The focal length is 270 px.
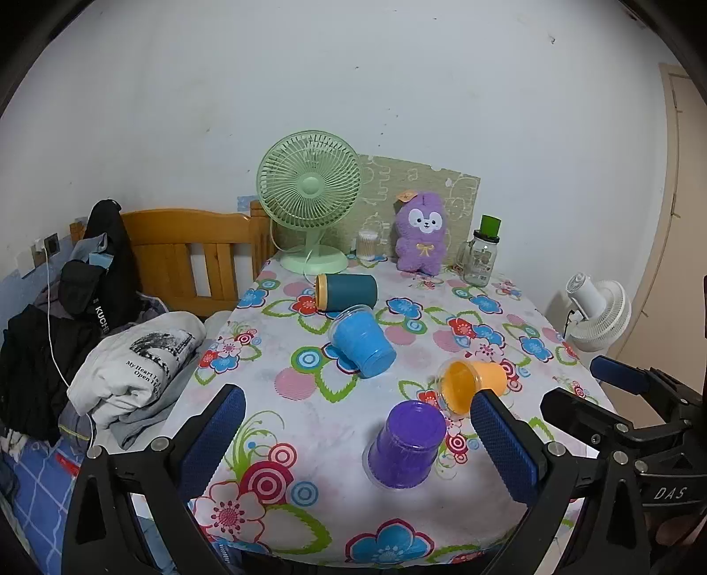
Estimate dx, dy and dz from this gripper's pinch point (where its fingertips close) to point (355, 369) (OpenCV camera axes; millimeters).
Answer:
(-1, 52, 250)

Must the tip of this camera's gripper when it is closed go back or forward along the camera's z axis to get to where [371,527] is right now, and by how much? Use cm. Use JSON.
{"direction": "forward", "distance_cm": 5.9}

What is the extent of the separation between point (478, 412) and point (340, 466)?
20.1 cm

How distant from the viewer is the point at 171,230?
0.684m

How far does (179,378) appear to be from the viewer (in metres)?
0.466

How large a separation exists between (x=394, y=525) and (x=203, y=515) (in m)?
0.182

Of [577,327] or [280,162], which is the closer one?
[280,162]

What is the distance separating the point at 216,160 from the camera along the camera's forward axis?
62.6cm

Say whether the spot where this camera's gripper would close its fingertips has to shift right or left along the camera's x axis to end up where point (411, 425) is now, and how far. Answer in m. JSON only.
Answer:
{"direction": "right", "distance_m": 0.048}

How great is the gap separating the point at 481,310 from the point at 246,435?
0.529m

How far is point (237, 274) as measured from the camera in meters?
0.805

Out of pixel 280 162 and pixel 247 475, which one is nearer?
pixel 247 475

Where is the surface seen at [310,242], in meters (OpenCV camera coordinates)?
(-0.111, -0.163, 0.654)

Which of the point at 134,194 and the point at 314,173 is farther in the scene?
the point at 134,194

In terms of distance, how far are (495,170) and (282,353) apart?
753 mm

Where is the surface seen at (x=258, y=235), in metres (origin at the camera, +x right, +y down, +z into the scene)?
(-0.271, -0.203, 0.707)

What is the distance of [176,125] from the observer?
54.9 centimetres

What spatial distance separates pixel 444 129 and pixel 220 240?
28.09 inches

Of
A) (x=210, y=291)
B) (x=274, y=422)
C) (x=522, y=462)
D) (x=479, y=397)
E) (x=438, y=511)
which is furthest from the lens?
(x=210, y=291)

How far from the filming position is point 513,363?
16.29 inches

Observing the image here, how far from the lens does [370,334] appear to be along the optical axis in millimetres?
360

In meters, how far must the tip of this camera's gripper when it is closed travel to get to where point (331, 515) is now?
0.173

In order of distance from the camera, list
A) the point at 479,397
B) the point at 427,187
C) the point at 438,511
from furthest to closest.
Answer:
1. the point at 427,187
2. the point at 438,511
3. the point at 479,397

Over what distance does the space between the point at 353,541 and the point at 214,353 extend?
0.317m

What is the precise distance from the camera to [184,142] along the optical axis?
0.581m

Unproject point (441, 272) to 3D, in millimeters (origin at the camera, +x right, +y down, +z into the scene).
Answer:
(242, -101, 736)

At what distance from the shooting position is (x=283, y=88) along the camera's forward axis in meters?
0.533
